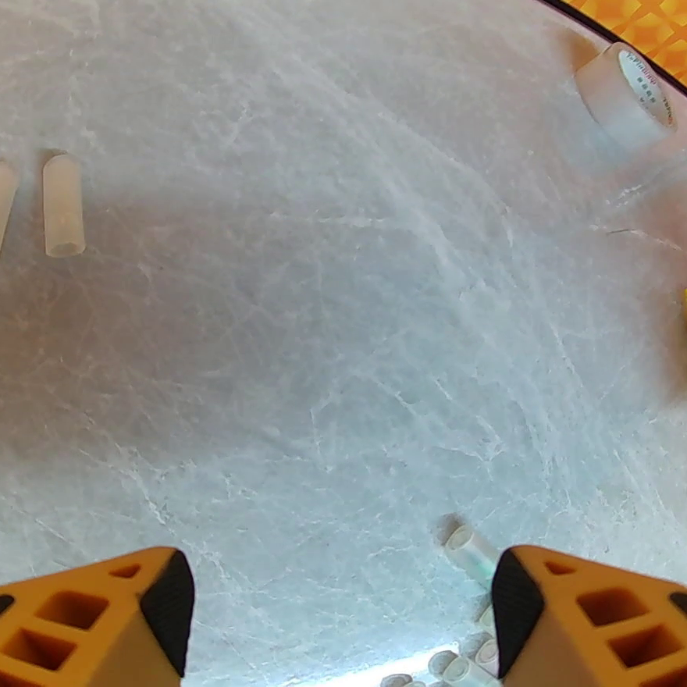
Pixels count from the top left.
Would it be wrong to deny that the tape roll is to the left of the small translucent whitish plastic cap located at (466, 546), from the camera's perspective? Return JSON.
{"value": "no"}
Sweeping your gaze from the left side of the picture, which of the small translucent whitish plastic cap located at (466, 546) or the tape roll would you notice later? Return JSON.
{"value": "the tape roll"}
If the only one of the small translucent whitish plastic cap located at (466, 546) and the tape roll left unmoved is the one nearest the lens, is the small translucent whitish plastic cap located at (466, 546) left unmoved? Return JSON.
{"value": "yes"}
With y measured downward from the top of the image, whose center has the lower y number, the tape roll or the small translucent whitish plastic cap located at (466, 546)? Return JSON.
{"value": "the tape roll"}
